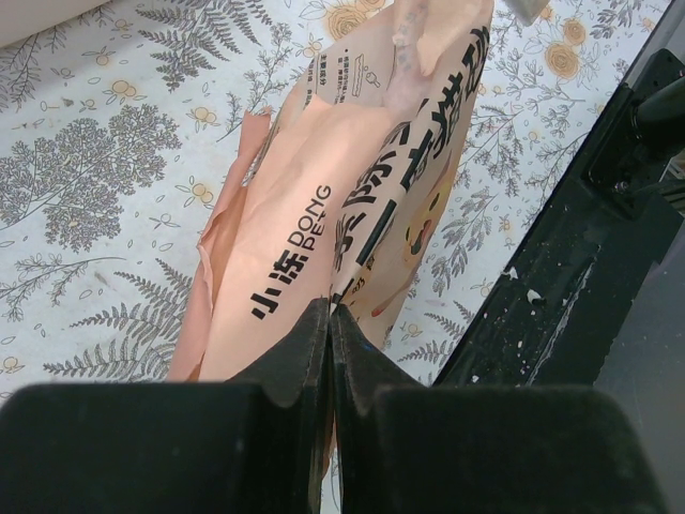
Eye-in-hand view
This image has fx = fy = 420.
Measured from the camera, point <528, 350> is 35.4 cm away.
Measured from the camera, point <37, 311> is 27.0 cm away.
Measured from the camera, point <290, 174> is 19.7 cm away.
